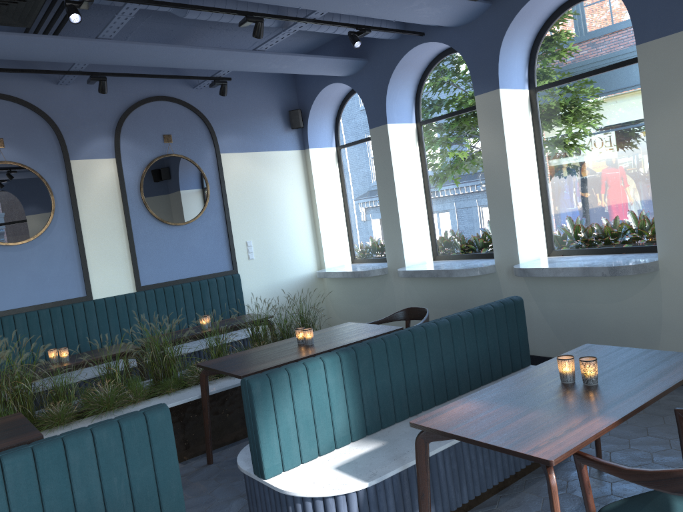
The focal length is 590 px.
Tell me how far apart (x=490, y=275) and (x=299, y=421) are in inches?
139

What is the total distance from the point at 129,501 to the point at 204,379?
185cm

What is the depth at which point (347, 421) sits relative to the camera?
319 cm

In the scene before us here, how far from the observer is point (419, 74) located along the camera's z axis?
273 inches

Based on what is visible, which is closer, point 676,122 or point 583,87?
point 676,122

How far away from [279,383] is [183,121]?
506 cm

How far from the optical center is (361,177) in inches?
320

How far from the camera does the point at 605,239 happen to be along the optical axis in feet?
18.1

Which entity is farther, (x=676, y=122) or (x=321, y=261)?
(x=321, y=261)

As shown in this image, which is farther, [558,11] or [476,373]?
[558,11]

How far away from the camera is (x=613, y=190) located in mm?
5389

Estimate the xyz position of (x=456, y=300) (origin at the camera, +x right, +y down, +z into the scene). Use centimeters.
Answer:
(125, 48, 642)

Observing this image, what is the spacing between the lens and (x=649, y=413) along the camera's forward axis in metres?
4.19

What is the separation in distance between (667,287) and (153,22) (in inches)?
211

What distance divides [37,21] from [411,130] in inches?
161

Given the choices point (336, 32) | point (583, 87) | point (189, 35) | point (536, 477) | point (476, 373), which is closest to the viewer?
point (536, 477)

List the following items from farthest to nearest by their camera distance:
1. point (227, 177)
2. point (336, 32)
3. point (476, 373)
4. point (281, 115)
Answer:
1. point (281, 115)
2. point (227, 177)
3. point (336, 32)
4. point (476, 373)

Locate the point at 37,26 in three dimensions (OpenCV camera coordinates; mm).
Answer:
(-2946, -2223, 5722)

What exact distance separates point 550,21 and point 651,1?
126 cm

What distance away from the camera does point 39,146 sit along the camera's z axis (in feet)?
20.3

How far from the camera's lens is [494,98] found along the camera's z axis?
5.66 metres

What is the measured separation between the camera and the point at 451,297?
6.47 m

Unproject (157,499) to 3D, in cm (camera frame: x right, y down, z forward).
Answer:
(-79, 105, 255)
